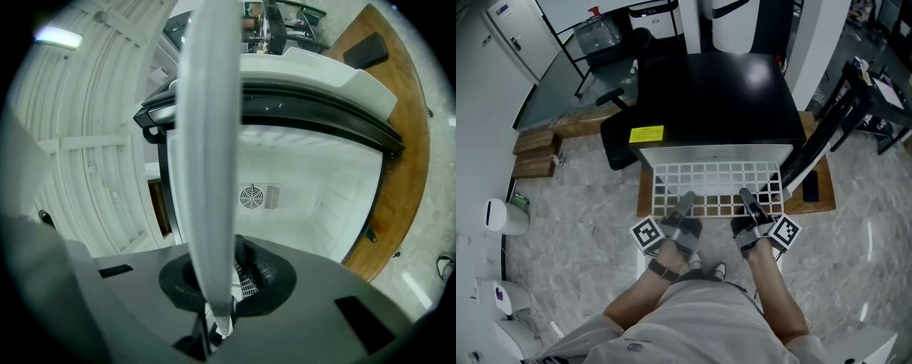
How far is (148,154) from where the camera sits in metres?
1.652

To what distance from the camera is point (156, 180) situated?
164.6 centimetres

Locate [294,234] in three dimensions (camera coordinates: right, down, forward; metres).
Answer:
(0.256, 0.211, 0.358)

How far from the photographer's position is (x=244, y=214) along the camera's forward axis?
0.379 metres

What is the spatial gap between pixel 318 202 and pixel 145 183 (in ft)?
6.189

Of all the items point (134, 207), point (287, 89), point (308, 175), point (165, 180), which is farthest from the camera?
point (134, 207)

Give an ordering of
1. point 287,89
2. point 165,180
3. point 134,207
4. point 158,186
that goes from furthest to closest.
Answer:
point 158,186 > point 134,207 > point 165,180 > point 287,89

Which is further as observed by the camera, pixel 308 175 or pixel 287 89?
pixel 308 175

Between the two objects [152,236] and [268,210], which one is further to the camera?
[152,236]

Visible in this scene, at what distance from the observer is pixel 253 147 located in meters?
0.314

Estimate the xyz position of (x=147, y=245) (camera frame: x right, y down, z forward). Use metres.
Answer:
(-1.393, 1.097, 1.402)

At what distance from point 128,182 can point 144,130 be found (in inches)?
67.46

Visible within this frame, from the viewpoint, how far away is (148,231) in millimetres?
1443

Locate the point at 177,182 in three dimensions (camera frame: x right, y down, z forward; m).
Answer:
(-0.086, 0.003, 0.170)

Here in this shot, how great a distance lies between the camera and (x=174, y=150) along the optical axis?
154 mm

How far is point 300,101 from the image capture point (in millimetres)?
81

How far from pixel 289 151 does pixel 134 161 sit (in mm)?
1702

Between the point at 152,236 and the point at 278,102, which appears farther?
the point at 152,236

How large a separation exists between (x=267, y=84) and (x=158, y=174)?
68.81 inches

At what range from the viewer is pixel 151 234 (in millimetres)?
1457

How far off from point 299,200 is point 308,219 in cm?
9.7

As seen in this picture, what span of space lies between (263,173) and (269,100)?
0.858 ft

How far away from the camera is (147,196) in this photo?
1404 mm
